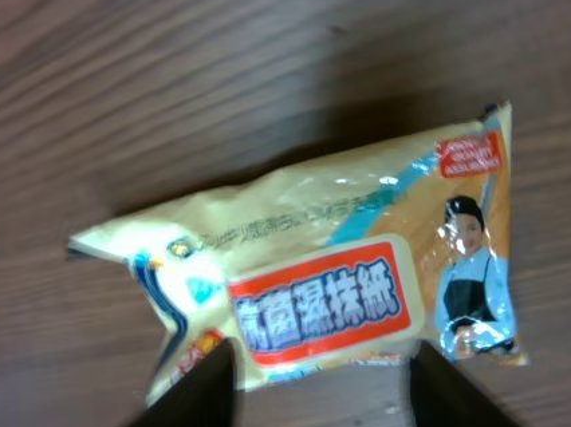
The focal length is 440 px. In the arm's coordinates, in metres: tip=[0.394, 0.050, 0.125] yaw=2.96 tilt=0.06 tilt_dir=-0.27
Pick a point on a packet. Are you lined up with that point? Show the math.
Packet: at (330, 263)
Going straight down, the gripper lands at: (334, 205)
Offset right in the picture ≈ -0.001 m
Offset up in the picture ≈ -0.021 m
Picture right, in the arm's axes = (cos(yaw), sin(yaw)) = (cos(2.96), sin(2.96)) = (-0.984, 0.181)
Picture up, in the arm's axes = (-sin(yaw), cos(yaw)) = (-0.181, -0.984)
Move = offset right × picture right + offset up × picture up = -0.001 × (-0.984, 0.181) + (-0.021) × (-0.181, -0.984) = (0.005, 0.020) m
New position = tip + move = (0.394, 0.050) + (0.005, 0.020) = (0.399, 0.070) m
Length of the move = √(0.005² + 0.020²) = 0.021 m
Lined up (within 0.02 m)? 0.021 ≥ 0.02, so no
